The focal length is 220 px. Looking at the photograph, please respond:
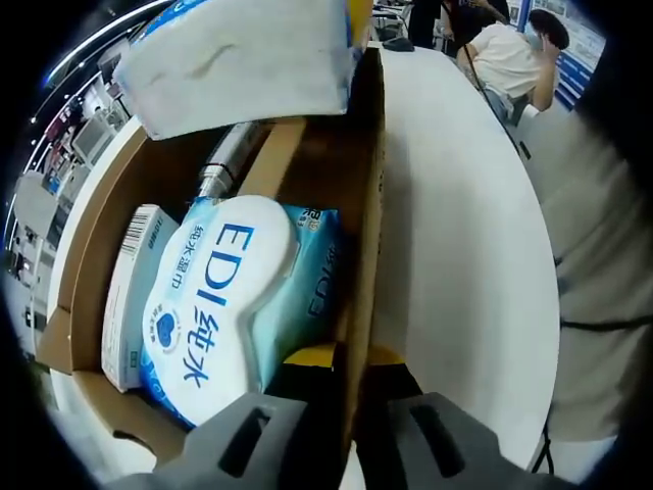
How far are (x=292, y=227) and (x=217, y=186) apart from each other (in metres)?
0.11

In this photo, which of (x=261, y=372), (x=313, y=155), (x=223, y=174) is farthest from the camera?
(x=313, y=155)

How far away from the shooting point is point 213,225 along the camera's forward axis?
0.09 metres

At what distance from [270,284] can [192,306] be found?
38 millimetres

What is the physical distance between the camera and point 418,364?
0.373 ft

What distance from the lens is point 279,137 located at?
0.651 ft

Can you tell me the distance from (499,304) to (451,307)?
1.72 inches

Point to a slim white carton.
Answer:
(128,296)

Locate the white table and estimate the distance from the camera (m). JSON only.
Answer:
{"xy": [459, 235], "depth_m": 0.146}

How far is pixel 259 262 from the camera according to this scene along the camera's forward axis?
0.265ft

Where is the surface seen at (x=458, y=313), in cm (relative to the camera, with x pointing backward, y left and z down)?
(-12.4, -8.1, 4.3)

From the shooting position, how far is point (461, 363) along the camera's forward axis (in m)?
0.11

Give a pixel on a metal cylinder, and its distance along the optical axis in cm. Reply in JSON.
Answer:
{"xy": [227, 163], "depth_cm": 15.5}

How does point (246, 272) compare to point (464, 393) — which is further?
point (464, 393)

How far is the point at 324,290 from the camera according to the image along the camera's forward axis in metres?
0.10

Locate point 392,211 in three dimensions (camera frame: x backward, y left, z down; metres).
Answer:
(-0.157, -0.040, -0.028)

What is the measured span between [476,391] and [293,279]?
0.466 feet

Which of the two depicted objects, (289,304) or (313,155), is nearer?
(289,304)

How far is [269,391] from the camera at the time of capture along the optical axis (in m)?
0.06

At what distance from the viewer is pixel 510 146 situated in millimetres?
192
